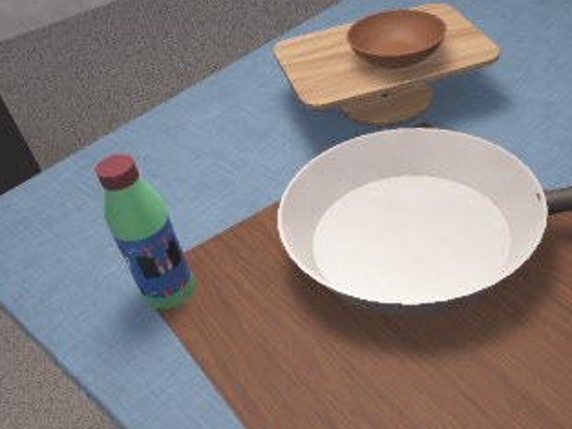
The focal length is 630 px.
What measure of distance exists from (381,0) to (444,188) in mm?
480

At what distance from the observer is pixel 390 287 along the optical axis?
0.55m

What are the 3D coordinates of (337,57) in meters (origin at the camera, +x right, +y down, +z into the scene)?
(0.061, -0.180, 0.739)

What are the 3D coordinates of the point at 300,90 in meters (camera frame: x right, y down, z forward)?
(0.017, -0.134, 0.695)

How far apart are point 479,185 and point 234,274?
25.8 cm

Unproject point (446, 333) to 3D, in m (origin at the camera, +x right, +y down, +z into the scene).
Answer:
(0.133, 0.097, 0.502)

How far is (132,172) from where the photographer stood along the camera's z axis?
1.638 ft

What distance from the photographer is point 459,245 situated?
570 mm

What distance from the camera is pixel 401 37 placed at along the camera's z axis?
73.7cm

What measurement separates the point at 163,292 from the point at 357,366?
18.6 centimetres

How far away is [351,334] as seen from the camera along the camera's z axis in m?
0.52

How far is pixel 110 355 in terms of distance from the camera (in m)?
0.55

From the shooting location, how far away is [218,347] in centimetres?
53.1

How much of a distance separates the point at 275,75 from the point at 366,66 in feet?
0.63

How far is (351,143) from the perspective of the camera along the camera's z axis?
25.60 inches

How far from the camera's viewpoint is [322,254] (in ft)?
1.94
